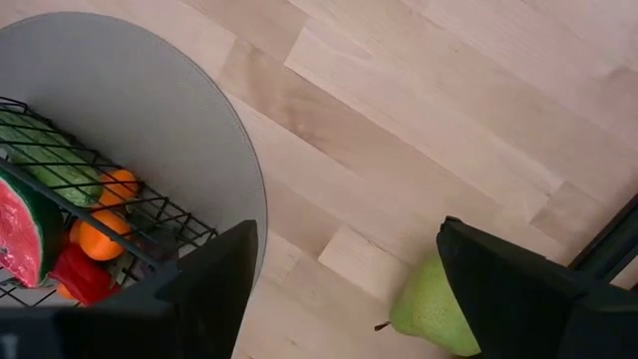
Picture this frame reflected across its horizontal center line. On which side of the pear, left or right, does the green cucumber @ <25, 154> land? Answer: left
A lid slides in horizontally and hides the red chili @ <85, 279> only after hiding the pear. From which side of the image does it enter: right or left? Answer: right
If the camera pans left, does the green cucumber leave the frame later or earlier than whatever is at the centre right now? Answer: later
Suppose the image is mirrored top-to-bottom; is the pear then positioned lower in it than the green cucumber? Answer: no
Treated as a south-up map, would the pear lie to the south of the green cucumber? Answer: no
